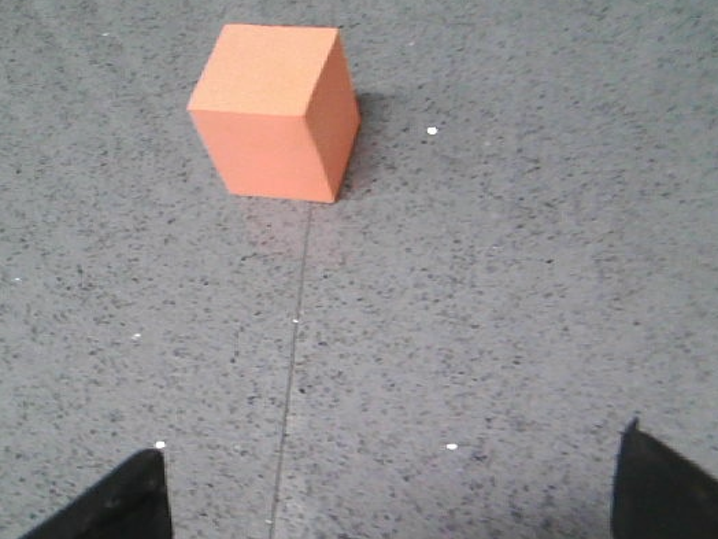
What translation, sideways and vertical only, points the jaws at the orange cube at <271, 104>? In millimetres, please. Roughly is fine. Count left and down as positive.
[54, -48]

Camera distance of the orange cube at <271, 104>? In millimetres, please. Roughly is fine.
311

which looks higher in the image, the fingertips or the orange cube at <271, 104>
the orange cube at <271, 104>

